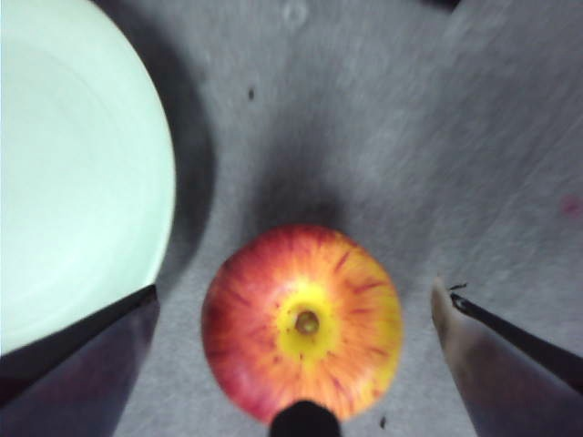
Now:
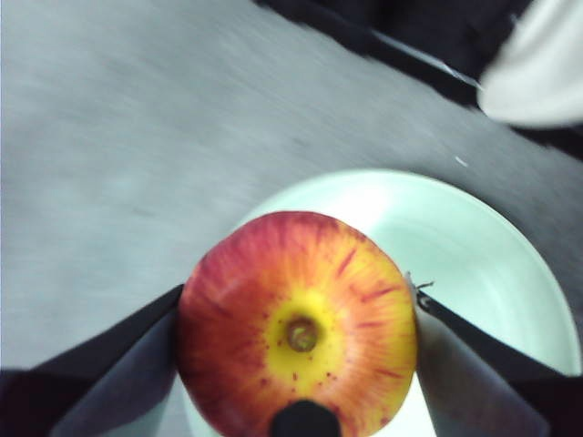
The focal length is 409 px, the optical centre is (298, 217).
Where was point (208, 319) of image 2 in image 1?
moved
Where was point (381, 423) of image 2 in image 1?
moved
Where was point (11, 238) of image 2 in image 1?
out of view
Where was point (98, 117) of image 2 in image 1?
out of view
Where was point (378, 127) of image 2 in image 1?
out of view
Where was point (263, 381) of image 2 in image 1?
moved
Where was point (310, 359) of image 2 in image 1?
moved
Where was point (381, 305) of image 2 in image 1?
moved
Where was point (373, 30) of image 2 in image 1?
out of view
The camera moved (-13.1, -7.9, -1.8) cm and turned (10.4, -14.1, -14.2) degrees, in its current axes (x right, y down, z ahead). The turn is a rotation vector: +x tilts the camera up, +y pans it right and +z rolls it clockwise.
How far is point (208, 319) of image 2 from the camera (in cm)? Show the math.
Match in image 1: it moved, so can't triangulate
Estimated depth ≈ 10.6 cm
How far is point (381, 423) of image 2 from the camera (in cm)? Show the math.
Match in image 1: it moved, so can't triangulate
Estimated depth ≈ 10.7 cm
